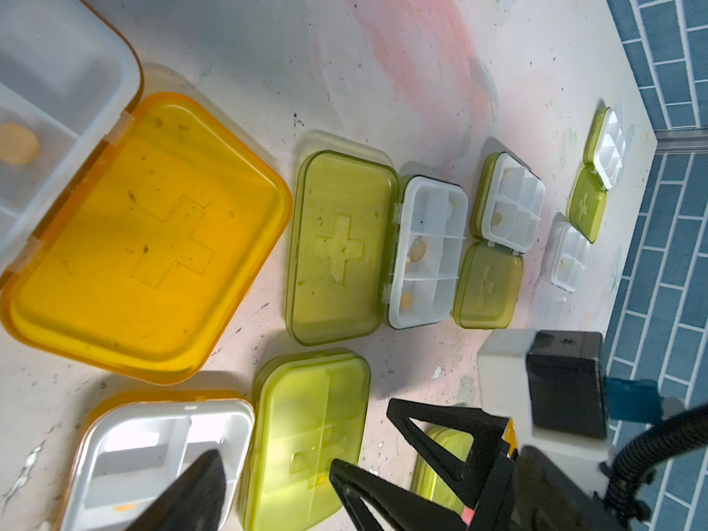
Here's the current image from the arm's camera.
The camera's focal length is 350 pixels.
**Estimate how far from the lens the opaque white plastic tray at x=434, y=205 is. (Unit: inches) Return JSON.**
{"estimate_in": 9.0}

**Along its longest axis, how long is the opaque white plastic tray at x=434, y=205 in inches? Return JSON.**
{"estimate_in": 3.7}

